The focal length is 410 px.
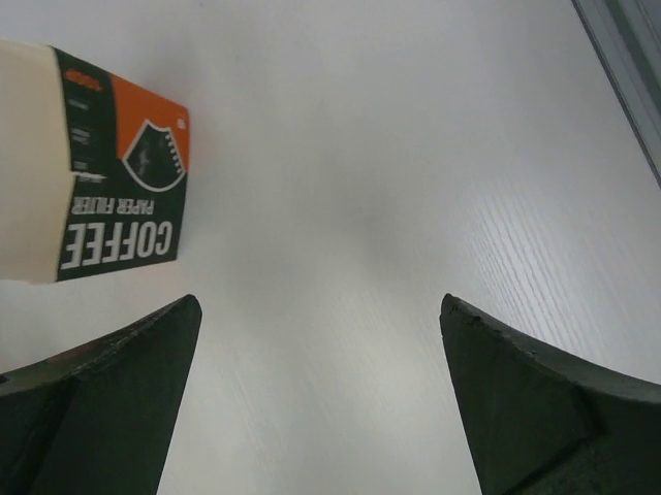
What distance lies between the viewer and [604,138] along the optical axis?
0.876ft

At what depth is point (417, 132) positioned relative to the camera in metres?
0.295

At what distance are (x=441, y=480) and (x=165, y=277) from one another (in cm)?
27.7

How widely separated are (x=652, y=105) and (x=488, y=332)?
261 millimetres

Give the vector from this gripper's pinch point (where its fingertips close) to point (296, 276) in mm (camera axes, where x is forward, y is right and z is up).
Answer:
(174, -23, -1)

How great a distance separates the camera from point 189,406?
0.353 meters

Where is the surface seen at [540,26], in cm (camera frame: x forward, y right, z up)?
(27.2, 14.3, 15.3)

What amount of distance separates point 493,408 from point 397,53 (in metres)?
0.267

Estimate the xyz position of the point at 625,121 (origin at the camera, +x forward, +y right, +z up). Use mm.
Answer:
(264, 195, 86)

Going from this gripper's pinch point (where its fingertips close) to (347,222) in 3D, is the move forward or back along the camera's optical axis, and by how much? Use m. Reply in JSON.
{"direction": "forward", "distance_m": 0.162}

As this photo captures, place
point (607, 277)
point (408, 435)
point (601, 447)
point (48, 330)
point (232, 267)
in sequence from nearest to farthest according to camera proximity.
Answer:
point (601, 447) → point (607, 277) → point (408, 435) → point (232, 267) → point (48, 330)

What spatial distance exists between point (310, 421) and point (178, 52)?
1.067ft

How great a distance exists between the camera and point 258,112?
323 mm

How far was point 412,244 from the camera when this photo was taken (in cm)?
30.1

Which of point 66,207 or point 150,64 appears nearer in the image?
point 66,207

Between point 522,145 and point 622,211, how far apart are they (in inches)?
3.09

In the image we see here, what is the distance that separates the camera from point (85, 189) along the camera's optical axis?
0.772ft

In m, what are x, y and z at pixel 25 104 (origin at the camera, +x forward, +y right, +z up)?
(0.207, -0.158, 0.076)

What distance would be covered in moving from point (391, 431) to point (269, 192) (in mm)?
211

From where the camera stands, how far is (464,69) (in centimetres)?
28.5

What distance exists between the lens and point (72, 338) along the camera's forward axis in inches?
14.92

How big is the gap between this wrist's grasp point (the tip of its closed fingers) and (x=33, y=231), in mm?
173

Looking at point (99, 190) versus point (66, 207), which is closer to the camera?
point (66, 207)

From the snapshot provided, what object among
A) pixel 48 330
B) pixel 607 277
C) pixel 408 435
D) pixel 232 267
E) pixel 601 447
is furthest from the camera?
pixel 48 330

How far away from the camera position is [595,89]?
26.6 cm

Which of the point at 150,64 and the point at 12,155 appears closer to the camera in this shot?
the point at 12,155

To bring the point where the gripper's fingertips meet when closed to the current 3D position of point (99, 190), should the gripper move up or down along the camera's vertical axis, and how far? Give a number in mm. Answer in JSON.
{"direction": "up", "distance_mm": 57}
